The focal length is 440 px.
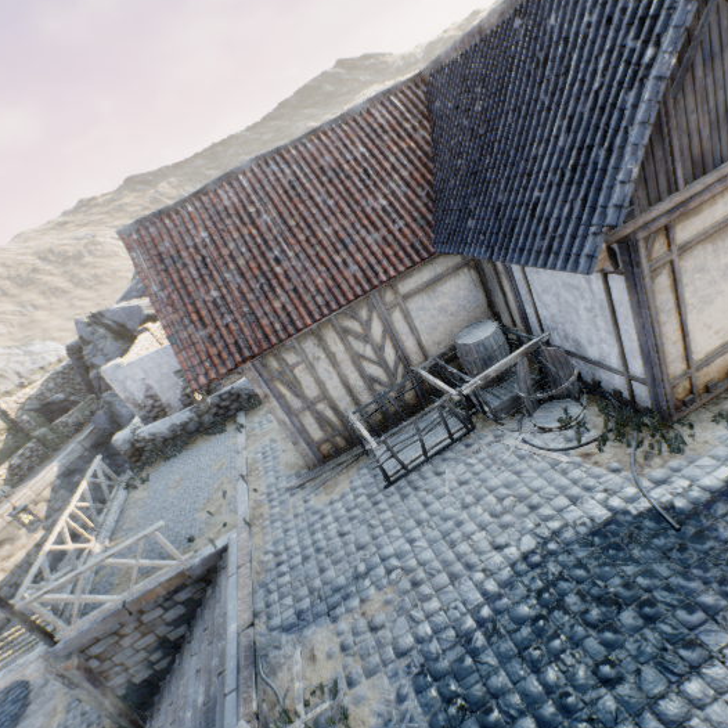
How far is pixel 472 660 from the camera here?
4.80 metres

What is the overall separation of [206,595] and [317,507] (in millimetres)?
3076

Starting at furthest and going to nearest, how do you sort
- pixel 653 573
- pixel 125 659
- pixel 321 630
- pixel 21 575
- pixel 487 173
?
pixel 21 575, pixel 125 659, pixel 487 173, pixel 321 630, pixel 653 573

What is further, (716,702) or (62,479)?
(62,479)

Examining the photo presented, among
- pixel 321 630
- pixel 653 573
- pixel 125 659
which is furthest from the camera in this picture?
pixel 125 659

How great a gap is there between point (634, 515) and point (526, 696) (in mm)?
2554

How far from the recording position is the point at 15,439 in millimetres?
22179

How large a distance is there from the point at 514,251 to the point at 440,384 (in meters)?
2.84

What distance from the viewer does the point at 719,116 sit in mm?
5111

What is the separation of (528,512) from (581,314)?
323cm

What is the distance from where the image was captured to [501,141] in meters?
7.08

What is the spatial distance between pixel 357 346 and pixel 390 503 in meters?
3.21

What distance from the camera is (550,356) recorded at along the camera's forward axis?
755 cm

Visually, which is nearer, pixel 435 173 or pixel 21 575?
pixel 435 173

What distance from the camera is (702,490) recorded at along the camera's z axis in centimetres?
522

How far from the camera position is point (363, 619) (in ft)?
19.5

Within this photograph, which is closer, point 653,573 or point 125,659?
point 653,573

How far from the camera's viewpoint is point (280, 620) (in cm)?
660

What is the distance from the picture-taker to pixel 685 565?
4.59 meters

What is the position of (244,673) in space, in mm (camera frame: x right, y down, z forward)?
(-1667, 4332, 6025)

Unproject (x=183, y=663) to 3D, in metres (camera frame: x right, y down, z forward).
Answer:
(-3.62, 6.03, 8.72)

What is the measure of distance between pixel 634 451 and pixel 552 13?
6.09 meters

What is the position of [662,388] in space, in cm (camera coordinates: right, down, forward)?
(423, 35, 609)
